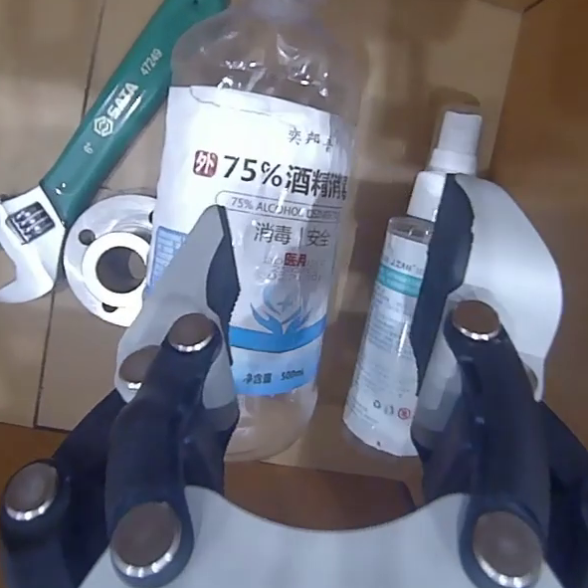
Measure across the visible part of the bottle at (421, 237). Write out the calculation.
Actual size ~ 13.3 cm
Edges: (376, 448), (449, 111)
Size in pixels = sqrt((449 - 376)**2 + (448 - 111)**2) = 345 px
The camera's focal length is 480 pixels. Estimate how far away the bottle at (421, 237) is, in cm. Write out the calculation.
Distance from the camera = focal length * actual size / size in pixels = 480 * 13.3 / 345 = 18.5 cm
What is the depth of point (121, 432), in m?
0.074
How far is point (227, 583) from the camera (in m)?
0.055
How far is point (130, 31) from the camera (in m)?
0.196
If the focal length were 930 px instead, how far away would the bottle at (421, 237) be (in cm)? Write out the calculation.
Distance from the camera = focal length * actual size / size in pixels = 930 * 13.3 / 345 = 35.9 cm
